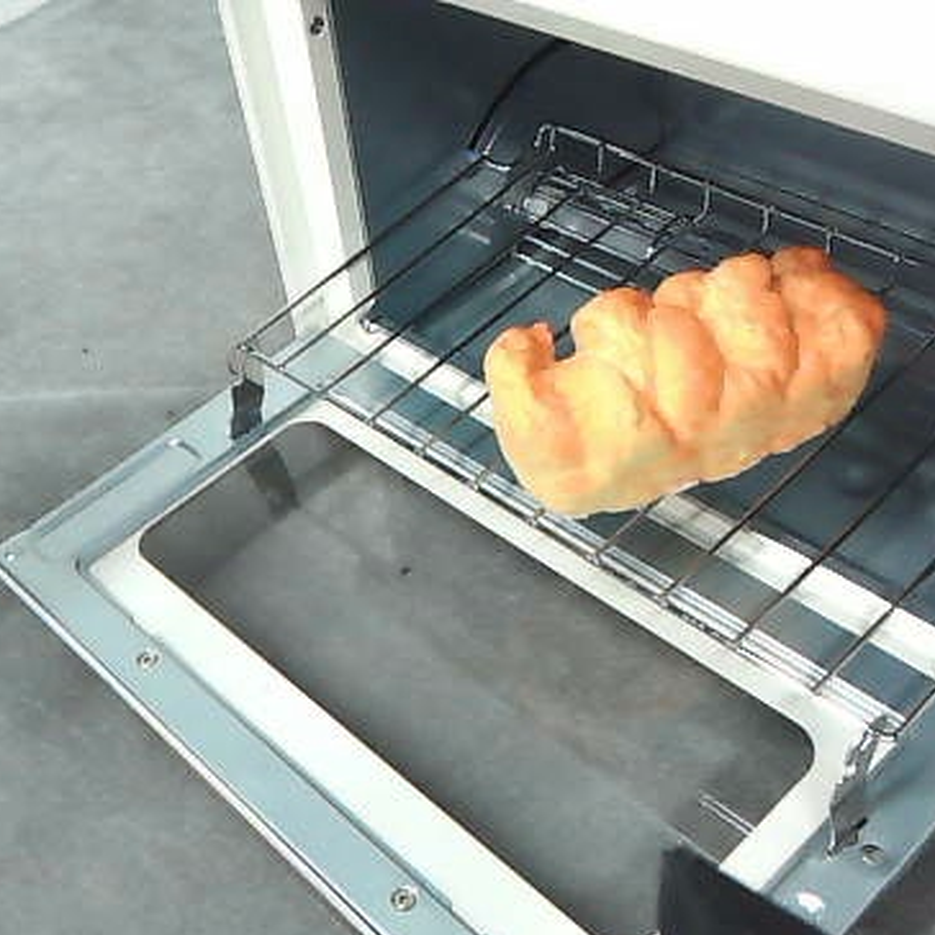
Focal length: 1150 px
the oven depth value: 396 mm
the bread breadth: 57 mm
object length the bread: 107 mm
depth of the bread: 306 mm
